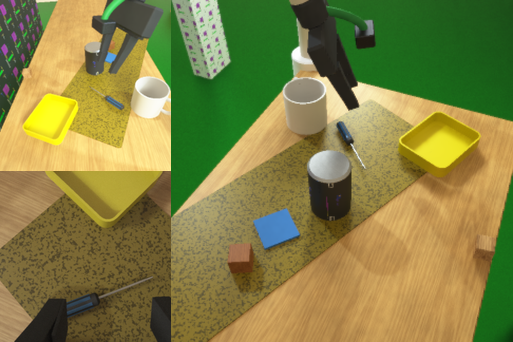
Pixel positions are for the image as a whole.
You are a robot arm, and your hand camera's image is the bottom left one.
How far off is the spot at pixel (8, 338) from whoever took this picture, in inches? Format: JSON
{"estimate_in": 9.3}
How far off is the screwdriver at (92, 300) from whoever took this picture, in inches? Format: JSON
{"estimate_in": 8.5}
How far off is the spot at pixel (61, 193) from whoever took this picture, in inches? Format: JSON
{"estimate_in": 10.2}
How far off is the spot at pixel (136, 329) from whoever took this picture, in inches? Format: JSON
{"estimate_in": 8.9}
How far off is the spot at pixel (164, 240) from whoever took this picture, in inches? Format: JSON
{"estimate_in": 9.4}
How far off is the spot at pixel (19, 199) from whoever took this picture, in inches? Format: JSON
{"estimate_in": 10.3}
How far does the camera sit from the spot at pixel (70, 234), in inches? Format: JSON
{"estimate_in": 9.8}
